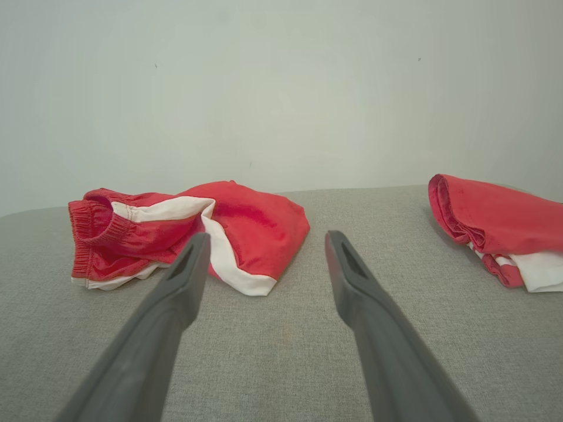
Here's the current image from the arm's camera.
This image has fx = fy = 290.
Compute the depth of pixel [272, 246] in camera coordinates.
Seen from the camera, pixel [272, 246] lies at a depth of 284 mm.
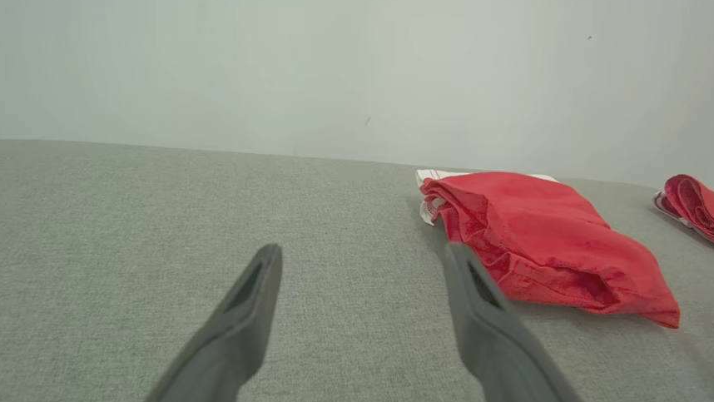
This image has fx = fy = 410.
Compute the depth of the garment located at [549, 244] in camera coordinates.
Seen from the camera, the garment located at [549, 244] lies at a depth of 274 mm.
